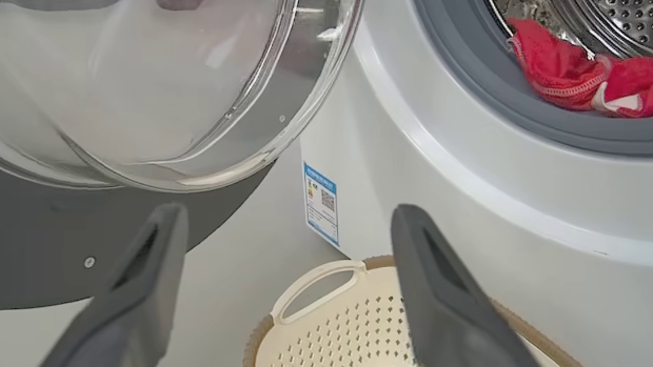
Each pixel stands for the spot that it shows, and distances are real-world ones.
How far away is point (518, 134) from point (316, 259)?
1.287ft

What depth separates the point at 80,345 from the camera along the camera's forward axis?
0.239ft

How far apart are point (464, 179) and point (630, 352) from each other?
196 mm

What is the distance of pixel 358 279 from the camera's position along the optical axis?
55.6cm

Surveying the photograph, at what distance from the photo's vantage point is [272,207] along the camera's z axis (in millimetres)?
873

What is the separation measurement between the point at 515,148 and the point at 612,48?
0.391 m

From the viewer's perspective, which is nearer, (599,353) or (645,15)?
(599,353)

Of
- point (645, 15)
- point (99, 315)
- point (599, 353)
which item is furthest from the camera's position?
point (645, 15)

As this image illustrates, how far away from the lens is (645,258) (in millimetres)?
404

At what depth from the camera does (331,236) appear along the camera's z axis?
744 mm

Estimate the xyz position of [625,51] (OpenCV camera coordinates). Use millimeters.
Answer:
(401, -180, 731)

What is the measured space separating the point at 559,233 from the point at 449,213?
110 millimetres

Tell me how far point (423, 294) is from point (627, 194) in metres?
0.386

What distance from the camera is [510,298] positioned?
0.519 meters

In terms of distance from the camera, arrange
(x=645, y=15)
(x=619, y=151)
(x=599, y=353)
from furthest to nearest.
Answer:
(x=645, y=15) → (x=599, y=353) → (x=619, y=151)

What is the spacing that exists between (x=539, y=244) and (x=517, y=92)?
134 mm

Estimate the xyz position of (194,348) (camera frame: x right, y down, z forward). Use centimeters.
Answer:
(-17.0, 21.1, 64.1)

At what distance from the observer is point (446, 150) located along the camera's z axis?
0.529 m

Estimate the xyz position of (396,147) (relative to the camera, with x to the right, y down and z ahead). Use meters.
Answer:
(0.072, -0.038, 0.557)

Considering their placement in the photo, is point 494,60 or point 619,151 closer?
point 619,151

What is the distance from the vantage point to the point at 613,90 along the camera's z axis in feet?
1.413

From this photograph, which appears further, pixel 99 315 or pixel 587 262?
pixel 587 262

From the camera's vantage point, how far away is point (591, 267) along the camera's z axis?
1.434ft
